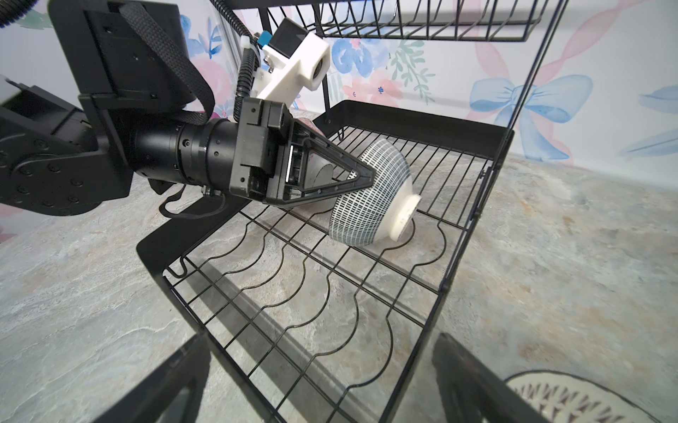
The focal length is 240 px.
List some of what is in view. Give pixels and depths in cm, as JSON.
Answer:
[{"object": "dark blue petal bowl", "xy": [374, 197], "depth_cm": 21.4}]

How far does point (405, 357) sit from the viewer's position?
222 millimetres

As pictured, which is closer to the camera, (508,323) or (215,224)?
(508,323)

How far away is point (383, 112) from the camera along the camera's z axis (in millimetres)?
424

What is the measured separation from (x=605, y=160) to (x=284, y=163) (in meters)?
0.477

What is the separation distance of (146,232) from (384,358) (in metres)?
0.400

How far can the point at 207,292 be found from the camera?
0.296m

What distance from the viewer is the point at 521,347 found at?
0.716 feet

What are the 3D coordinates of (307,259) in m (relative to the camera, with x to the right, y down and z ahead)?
(-0.022, 0.058, 0.305)

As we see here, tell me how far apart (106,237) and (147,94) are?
35.1 centimetres

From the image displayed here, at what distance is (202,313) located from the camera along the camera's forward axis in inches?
10.97

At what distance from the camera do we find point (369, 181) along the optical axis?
0.205 meters

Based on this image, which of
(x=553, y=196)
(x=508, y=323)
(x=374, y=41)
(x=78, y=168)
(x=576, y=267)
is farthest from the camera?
(x=374, y=41)

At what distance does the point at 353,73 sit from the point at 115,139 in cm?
47.3

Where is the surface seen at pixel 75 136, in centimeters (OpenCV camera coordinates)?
(-18.3, -5.2, 17.5)

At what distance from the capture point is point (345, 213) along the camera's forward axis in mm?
222

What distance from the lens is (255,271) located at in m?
0.306

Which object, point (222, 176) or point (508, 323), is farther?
point (508, 323)
